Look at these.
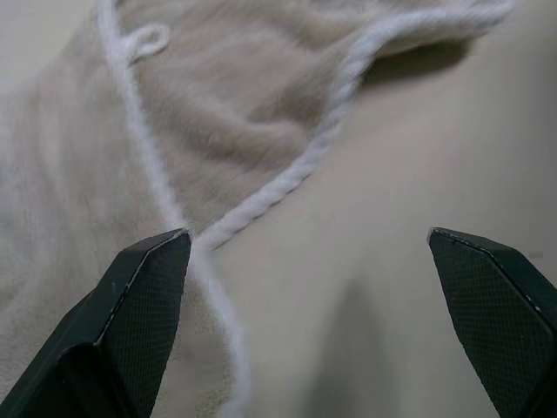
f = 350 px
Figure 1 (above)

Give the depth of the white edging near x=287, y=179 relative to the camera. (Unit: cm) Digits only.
15
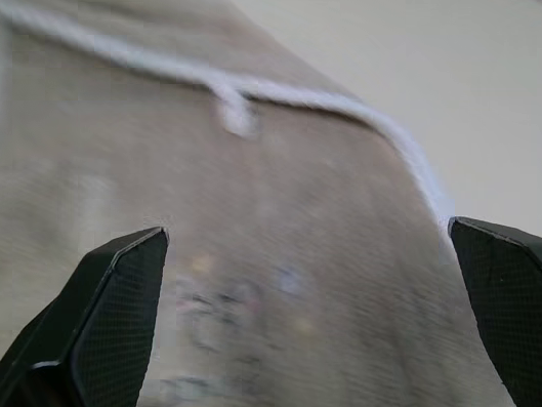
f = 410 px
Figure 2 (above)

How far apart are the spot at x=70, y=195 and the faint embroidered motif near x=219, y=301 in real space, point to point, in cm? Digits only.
8
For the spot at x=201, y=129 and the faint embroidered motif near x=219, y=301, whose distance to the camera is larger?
spot at x=201, y=129
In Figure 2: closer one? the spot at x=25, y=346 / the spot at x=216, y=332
spot at x=25, y=346
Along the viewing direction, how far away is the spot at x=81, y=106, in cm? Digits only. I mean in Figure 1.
20
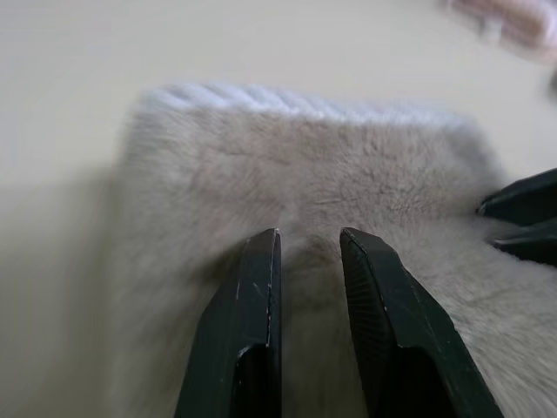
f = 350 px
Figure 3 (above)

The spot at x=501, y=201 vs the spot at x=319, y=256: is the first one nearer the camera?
No.
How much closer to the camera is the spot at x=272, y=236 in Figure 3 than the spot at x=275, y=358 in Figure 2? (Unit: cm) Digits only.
6
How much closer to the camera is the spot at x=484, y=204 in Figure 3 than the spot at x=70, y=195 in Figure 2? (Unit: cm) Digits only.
4
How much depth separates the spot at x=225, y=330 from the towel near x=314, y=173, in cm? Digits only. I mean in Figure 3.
5
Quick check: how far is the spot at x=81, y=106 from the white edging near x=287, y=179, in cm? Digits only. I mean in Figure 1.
14
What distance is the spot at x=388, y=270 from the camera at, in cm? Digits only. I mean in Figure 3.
7
